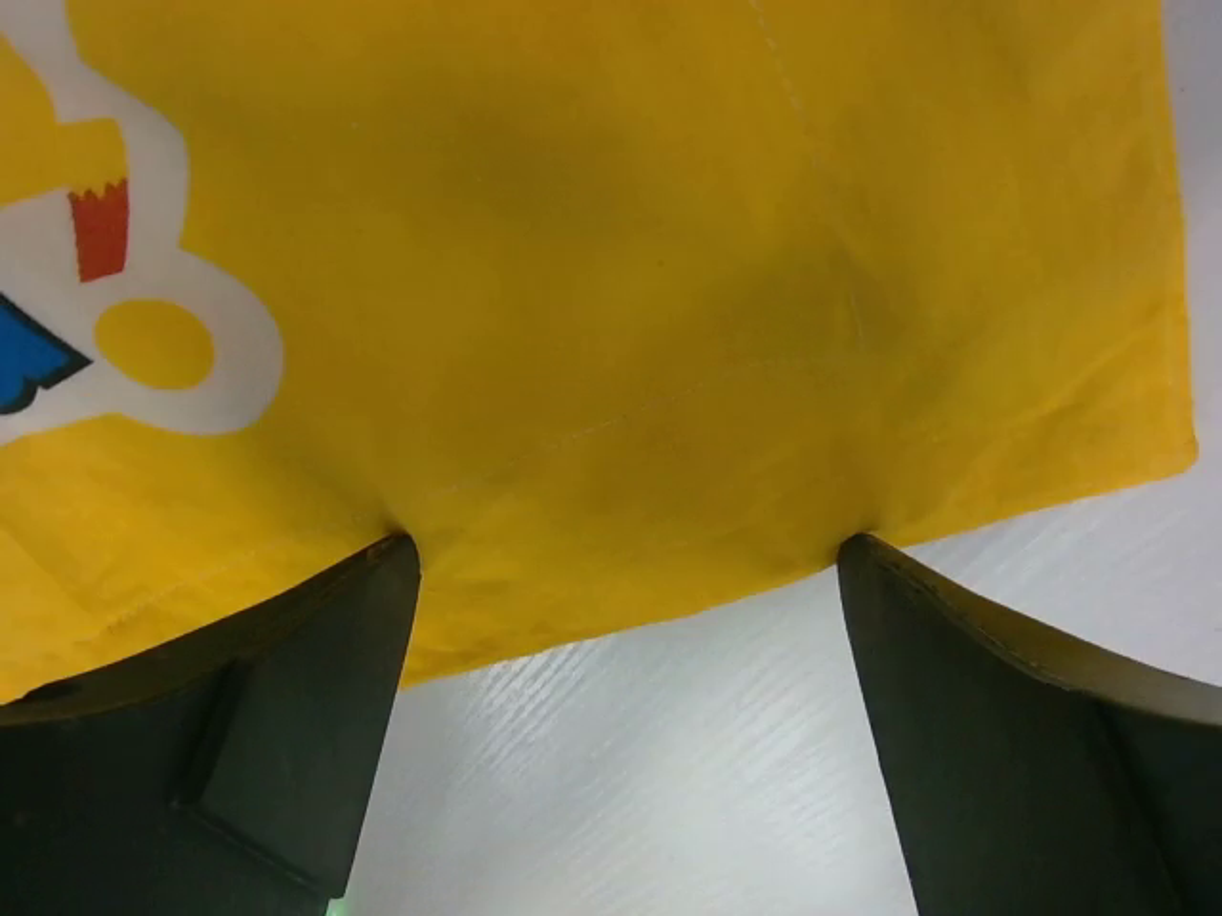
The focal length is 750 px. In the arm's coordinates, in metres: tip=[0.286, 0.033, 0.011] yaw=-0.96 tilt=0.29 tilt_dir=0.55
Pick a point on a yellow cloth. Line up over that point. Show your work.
Yellow cloth: pixel (638, 300)
Where the gripper would land: (625, 555)
Offset right in the image ≈ 0.002 m
Offset up in the image ≈ 0.053 m
Image right, in the arm's axes = (cos(yaw), sin(yaw)) = (cos(-0.96), sin(-0.96)) = (0.574, -0.819)
Image up, in the arm's axes = (-sin(yaw), cos(yaw)) = (0.819, 0.574)
Move = offset right * image right + offset up * image up = 0.002 * (0.574, -0.819) + 0.053 * (0.819, 0.574) = (0.045, 0.029) m
Target = tip + move = (0.286, 0.033) + (0.045, 0.029) = (0.331, 0.062) m
Length of the move = sqrt(0.045^2 + 0.029^2) = 0.054 m
Lined up already (within 0.02 m)? 0.054 >= 0.02, so no
